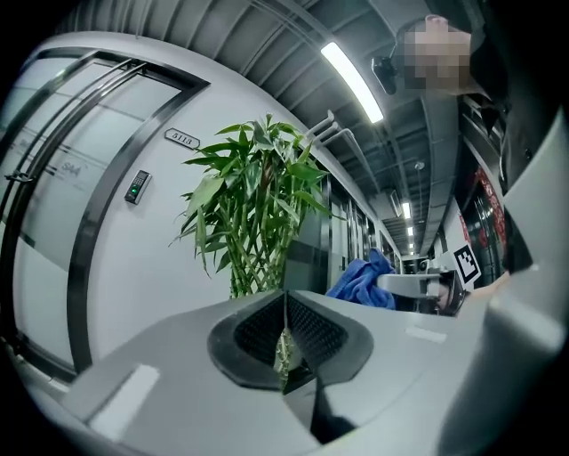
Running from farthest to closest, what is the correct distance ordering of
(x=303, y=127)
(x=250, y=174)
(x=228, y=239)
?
1. (x=303, y=127)
2. (x=228, y=239)
3. (x=250, y=174)

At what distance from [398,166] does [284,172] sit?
3.038m

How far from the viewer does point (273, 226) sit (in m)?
0.421

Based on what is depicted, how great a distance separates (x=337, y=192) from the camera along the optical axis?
84.50 inches

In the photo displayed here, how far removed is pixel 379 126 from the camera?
5.193 ft

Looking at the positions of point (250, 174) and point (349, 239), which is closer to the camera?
point (250, 174)

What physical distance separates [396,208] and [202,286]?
4443 mm

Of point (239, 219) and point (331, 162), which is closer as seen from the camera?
point (239, 219)

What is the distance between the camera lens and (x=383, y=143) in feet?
5.959

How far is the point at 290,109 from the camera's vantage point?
5.514 feet

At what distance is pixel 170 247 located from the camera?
57.1cm

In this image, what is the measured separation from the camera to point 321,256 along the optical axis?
1.489 metres

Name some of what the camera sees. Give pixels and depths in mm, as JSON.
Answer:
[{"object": "plant", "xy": [252, 209], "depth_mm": 456}]

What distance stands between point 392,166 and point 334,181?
1499mm

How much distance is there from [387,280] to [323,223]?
59.32 inches

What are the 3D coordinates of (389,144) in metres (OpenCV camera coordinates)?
(1.889, -1.446, 1.787)

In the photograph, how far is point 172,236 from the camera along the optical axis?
58.8 centimetres

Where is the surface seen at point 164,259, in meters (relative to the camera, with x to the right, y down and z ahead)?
(-0.603, 0.169, 0.538)
